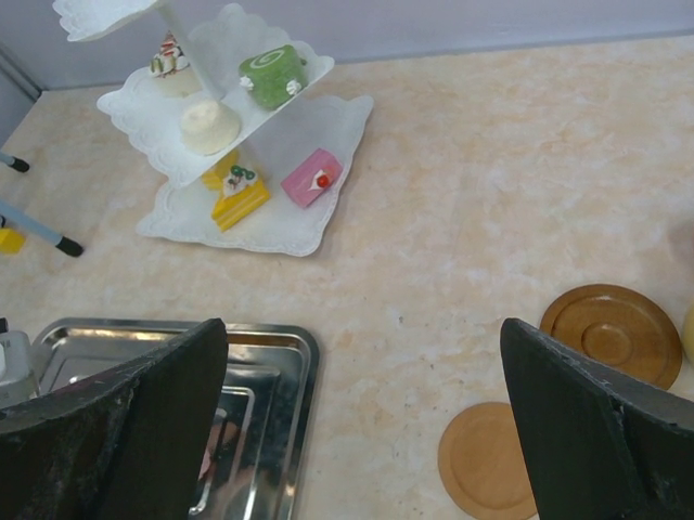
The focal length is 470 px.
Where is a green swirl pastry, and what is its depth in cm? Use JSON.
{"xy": [271, 74], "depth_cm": 42.2}
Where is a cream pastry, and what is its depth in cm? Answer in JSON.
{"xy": [208, 125], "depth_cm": 43.0}
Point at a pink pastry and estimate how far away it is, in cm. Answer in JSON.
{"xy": [310, 179], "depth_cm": 53.0}
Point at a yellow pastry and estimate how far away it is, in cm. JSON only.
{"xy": [239, 195], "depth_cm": 54.3}
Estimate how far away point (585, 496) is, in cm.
9.1
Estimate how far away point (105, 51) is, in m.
0.773
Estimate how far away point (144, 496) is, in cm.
9.3
